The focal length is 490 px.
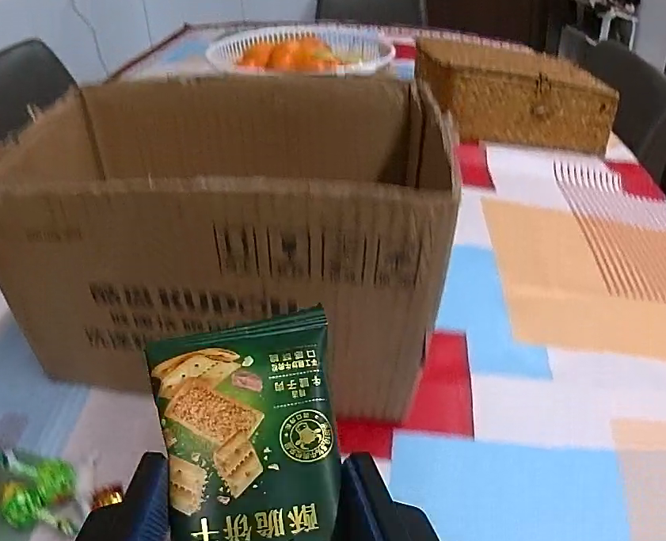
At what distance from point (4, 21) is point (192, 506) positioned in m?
1.454

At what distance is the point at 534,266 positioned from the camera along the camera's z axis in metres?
0.389

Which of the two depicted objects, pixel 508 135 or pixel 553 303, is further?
pixel 508 135

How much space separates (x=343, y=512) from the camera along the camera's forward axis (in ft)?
0.340

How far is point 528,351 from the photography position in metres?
0.318

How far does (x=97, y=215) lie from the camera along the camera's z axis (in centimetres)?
18.6

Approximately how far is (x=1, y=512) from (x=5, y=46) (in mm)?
1329

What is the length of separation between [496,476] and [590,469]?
0.212 feet

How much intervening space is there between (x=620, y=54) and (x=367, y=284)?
88.8 cm

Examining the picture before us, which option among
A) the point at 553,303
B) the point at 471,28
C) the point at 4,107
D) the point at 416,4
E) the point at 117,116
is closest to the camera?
the point at 117,116

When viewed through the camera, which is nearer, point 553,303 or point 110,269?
point 110,269

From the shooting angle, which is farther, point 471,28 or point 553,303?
point 471,28

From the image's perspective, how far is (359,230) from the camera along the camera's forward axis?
0.182m

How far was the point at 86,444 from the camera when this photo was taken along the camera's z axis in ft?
0.813

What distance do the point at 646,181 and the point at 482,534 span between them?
0.527 meters

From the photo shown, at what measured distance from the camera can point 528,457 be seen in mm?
255

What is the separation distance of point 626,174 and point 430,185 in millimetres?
454

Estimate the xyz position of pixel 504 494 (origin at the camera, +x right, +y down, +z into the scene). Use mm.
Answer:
(99, 118, 237)

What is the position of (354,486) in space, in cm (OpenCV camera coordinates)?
(0.6, 4.8, 10.2)

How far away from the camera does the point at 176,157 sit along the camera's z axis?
32.4 centimetres

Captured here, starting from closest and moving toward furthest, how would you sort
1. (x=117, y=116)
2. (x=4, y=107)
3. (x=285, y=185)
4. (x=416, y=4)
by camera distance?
(x=285, y=185) → (x=117, y=116) → (x=4, y=107) → (x=416, y=4)

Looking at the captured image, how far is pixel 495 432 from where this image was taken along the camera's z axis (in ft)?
0.881

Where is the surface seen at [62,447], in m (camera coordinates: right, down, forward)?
(-0.159, 0.103, 0.244)
